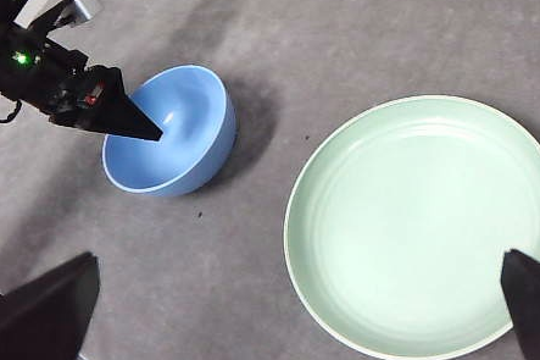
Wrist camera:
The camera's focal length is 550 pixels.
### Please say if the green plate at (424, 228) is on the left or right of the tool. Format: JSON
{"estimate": "right"}

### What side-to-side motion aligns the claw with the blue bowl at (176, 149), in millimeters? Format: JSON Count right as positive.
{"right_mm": -124}

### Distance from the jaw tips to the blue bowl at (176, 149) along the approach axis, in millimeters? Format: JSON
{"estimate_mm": 406}

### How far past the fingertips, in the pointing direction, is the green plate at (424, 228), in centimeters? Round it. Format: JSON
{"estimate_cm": 25}

